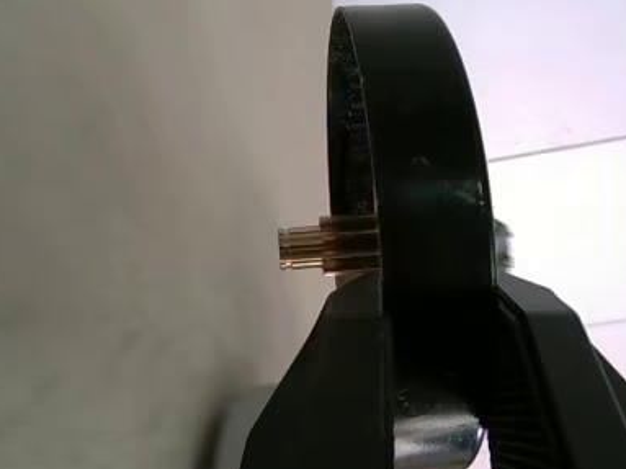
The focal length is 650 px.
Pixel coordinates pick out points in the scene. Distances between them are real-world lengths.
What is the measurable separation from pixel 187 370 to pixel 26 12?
0.341ft

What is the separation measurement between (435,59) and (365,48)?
1.0 centimetres

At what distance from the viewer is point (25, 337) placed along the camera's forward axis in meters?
0.124

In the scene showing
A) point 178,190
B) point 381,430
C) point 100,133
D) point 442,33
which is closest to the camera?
point 381,430

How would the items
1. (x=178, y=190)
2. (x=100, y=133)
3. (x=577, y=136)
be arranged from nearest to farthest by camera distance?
(x=100, y=133)
(x=178, y=190)
(x=577, y=136)

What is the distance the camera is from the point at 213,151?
9.61 inches

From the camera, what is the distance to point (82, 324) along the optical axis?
0.143 metres

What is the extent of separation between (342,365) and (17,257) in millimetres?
84

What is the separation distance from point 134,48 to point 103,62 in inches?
0.85

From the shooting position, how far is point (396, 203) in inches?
3.15

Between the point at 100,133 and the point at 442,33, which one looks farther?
the point at 100,133

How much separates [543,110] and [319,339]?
29.29 inches

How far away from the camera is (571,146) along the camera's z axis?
0.765m

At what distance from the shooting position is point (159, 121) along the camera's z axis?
20.2 centimetres

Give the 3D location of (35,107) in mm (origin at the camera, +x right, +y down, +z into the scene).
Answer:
(-59, -27, 140)

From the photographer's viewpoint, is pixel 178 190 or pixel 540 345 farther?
pixel 178 190

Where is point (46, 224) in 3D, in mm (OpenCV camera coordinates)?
(-55, -2, 137)

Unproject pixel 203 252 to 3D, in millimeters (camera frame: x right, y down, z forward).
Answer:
(-36, 6, 219)

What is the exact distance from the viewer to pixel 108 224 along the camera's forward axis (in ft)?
0.533

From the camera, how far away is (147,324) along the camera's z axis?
173 mm

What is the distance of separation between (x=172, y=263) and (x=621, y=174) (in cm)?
68.7

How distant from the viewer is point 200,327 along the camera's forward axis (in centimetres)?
20.5

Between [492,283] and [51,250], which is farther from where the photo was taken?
[51,250]
